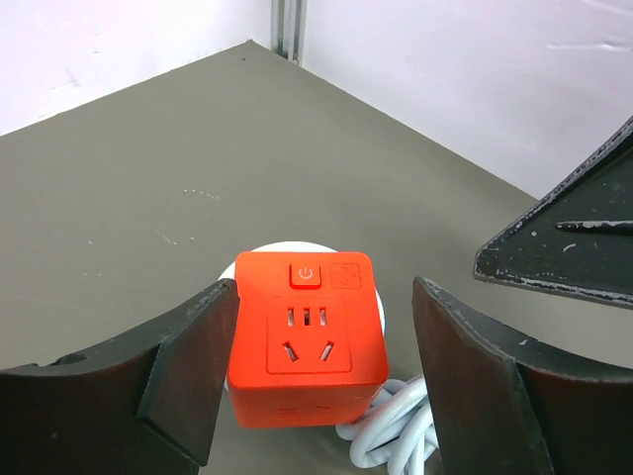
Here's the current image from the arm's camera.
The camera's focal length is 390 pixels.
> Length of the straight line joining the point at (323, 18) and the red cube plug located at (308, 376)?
44.0 centimetres
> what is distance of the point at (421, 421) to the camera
17.4 centimetres
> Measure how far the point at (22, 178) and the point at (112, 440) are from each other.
30.2 centimetres
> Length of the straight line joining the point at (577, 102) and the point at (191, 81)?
35.9 centimetres
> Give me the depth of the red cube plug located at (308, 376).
13.4 centimetres
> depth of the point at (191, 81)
39.1 centimetres
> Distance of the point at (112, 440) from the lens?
6.5 centimetres
